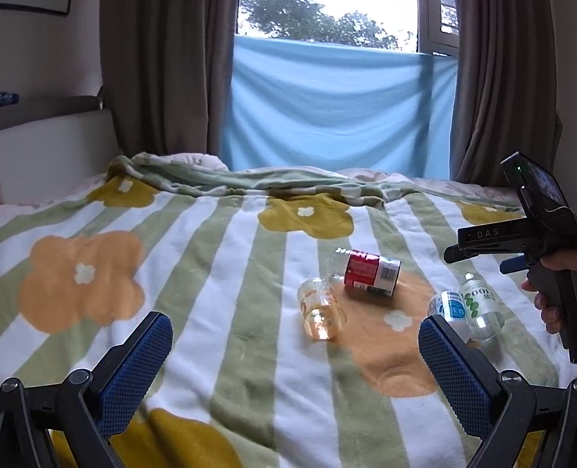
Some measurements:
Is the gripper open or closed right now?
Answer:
Open
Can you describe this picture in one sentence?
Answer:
A gripper's camera looks across a bed with a striped, flower-patterned cover where several bottles and cans lie, while a hand holds a power tool at the right and a blue cloth hangs over a window behind.
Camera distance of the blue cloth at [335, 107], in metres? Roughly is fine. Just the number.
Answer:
1.20
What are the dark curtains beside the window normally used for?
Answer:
Blocking light and giving privacy
